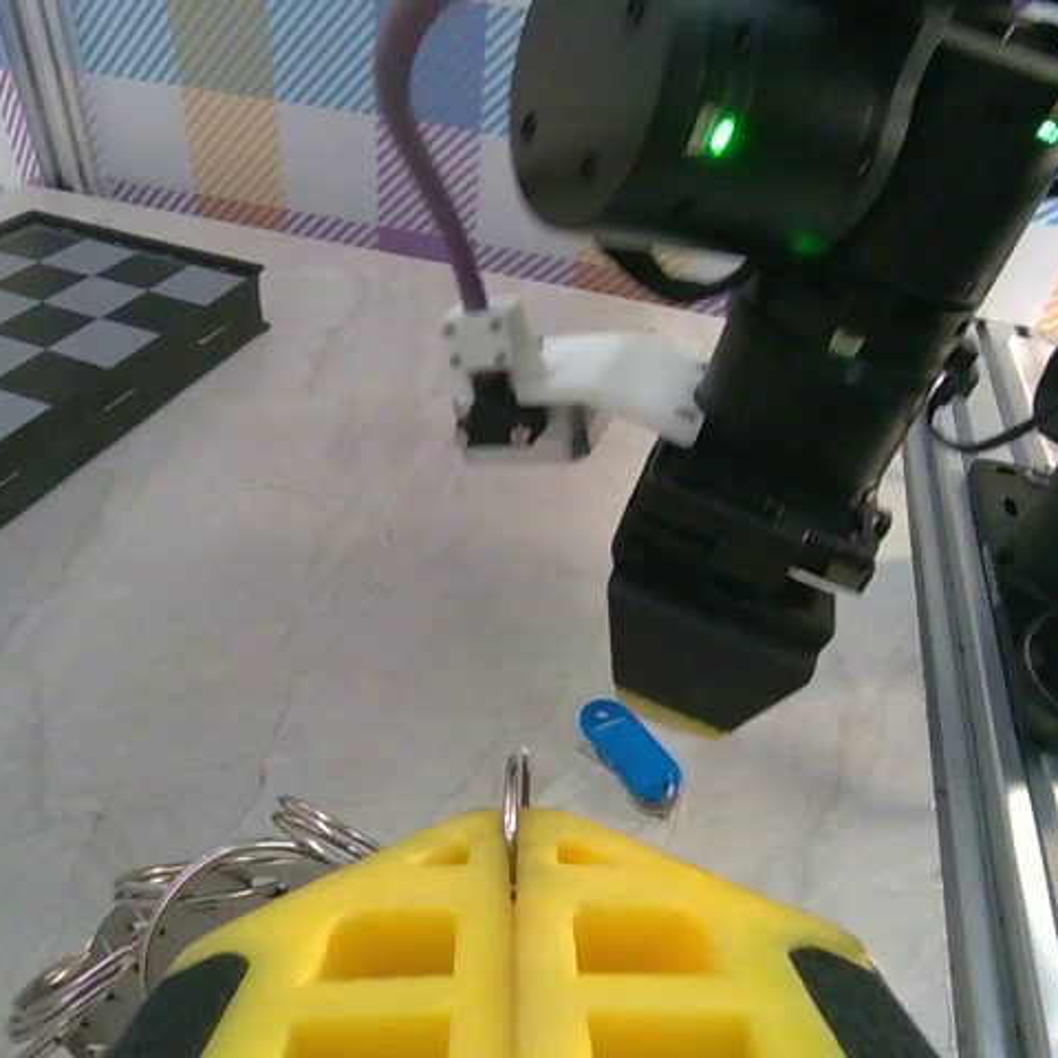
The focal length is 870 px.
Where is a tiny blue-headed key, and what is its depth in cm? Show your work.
Pixel: (624, 748)
Endpoints: (589, 705), (673, 801)
Apparent span = √((673 - 589)² + (801 - 705)²) = 128 px
Actual span ≈ 4.9 cm
Distance from the camera = focal length × actual span / apparent span = 870 × 4.9 / 128 = 33.3 cm
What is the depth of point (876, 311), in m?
0.197
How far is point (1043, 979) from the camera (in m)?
0.271
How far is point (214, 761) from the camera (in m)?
0.311
